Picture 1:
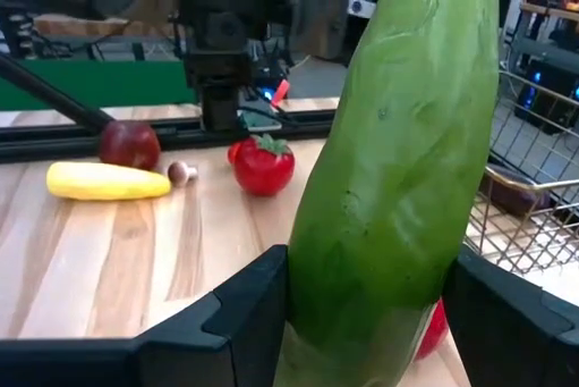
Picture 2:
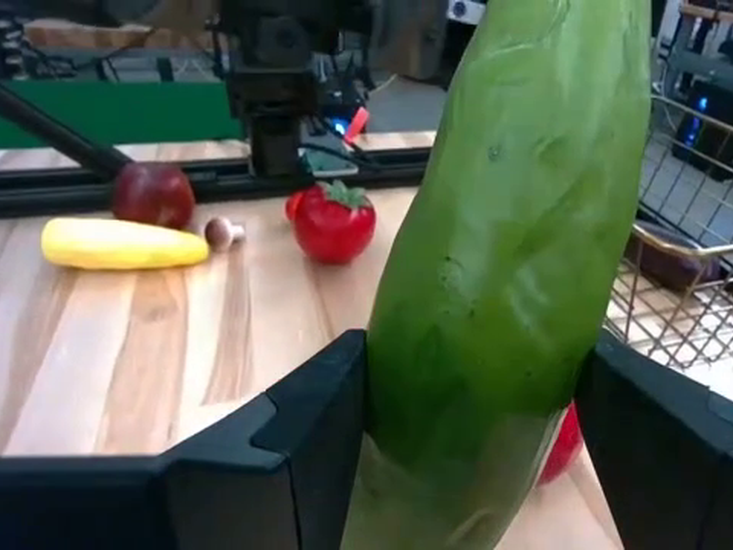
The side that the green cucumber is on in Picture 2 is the right.
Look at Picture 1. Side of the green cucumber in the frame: right.
